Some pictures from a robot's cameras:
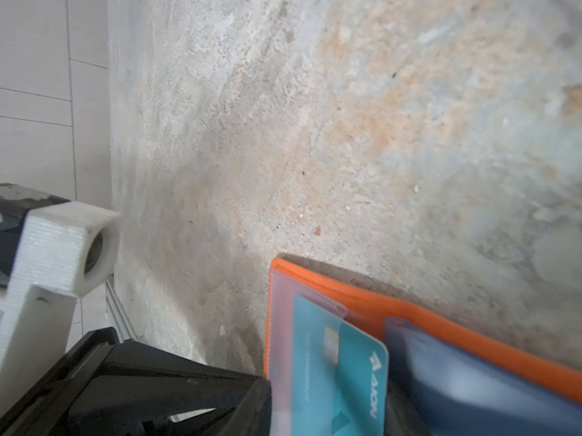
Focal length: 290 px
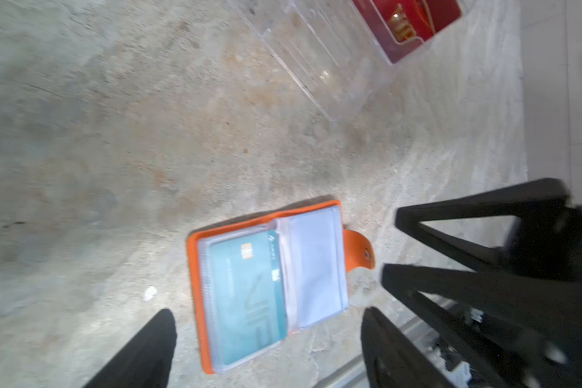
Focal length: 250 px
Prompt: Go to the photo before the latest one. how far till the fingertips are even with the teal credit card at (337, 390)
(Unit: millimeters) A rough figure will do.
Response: Around 6 mm.

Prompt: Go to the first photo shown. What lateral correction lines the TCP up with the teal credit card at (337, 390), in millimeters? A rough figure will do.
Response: Right: 7 mm.

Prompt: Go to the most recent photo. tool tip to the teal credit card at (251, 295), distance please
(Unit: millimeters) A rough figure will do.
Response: Around 107 mm.

